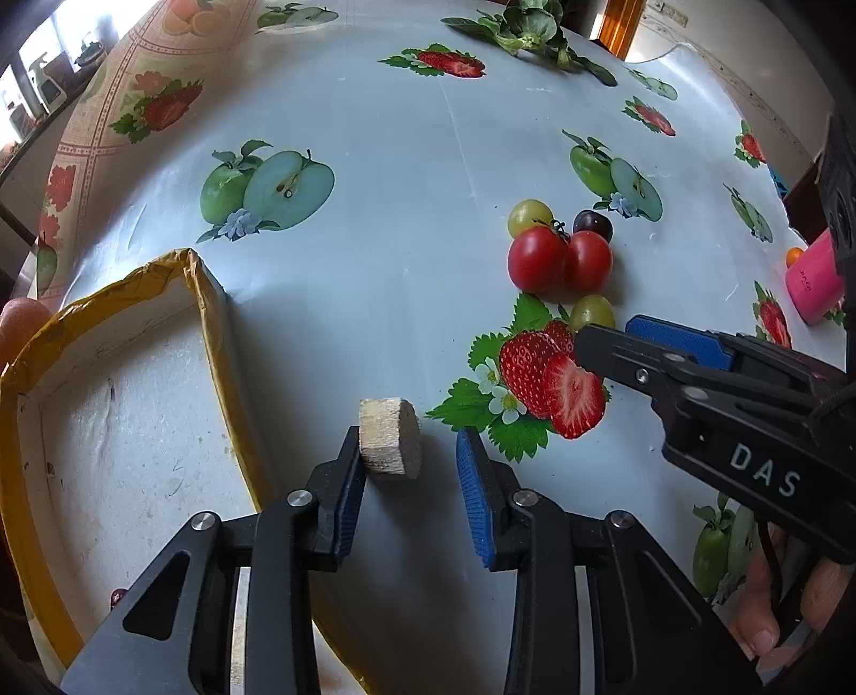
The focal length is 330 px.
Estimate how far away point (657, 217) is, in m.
0.184
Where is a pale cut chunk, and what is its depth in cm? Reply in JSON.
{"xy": [389, 443], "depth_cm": 10.5}
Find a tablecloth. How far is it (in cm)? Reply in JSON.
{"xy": [374, 106], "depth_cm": 18.2}
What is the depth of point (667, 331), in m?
0.120
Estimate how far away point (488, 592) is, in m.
0.107
